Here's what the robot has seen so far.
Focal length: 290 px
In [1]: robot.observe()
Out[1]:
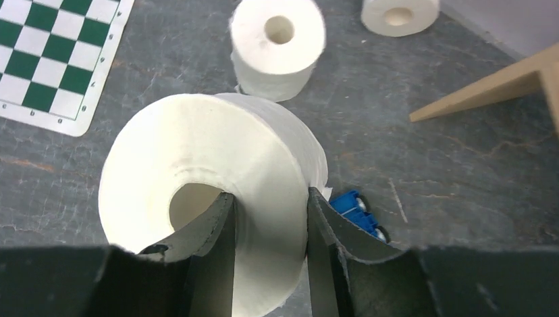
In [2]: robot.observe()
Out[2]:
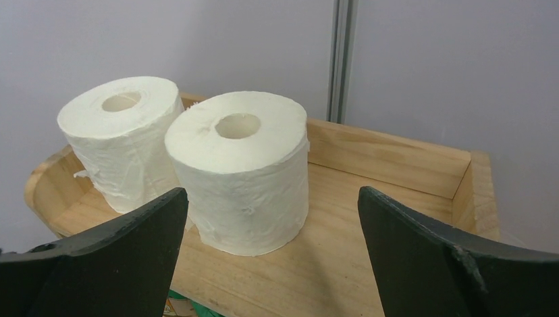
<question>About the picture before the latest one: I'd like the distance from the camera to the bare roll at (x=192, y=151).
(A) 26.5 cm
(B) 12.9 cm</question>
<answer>(B)</answer>
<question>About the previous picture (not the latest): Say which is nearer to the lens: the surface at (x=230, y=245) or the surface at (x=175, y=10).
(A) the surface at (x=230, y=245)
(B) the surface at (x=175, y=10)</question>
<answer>(A)</answer>
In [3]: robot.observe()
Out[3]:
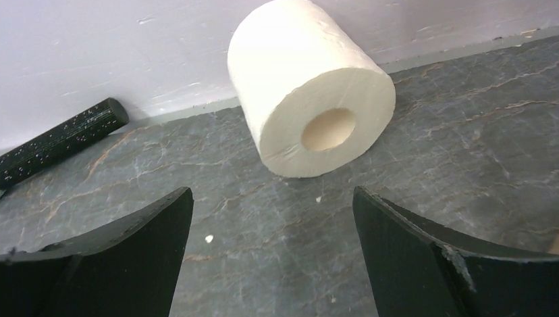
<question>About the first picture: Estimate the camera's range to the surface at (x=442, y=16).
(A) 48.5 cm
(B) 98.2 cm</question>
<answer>(A)</answer>
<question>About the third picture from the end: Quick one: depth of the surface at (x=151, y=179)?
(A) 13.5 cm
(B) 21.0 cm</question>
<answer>(A)</answer>
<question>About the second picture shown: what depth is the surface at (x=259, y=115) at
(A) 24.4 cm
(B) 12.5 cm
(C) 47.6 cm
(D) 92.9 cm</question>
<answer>(A)</answer>
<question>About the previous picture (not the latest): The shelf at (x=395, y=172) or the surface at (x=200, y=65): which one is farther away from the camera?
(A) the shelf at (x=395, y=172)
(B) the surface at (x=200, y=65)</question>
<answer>(B)</answer>
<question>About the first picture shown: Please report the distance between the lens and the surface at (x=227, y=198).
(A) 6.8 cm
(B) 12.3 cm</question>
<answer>(B)</answer>
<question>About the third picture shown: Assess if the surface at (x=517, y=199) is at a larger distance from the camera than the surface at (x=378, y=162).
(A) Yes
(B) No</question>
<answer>(B)</answer>
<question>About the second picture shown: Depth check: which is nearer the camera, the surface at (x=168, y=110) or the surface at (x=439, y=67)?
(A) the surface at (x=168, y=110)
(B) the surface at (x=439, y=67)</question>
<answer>(A)</answer>
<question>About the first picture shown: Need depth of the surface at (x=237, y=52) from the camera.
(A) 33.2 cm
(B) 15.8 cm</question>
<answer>(A)</answer>
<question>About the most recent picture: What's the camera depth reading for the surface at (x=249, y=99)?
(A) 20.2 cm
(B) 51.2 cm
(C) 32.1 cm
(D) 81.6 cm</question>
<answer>(A)</answer>
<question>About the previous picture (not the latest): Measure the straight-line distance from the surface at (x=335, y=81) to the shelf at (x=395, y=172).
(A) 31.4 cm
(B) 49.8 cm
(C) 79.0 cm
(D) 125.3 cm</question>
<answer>(A)</answer>
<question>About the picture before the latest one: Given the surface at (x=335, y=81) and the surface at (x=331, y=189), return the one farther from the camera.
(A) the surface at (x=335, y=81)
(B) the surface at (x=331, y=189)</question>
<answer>(A)</answer>
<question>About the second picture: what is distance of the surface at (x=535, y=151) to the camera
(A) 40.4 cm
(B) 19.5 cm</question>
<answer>(A)</answer>
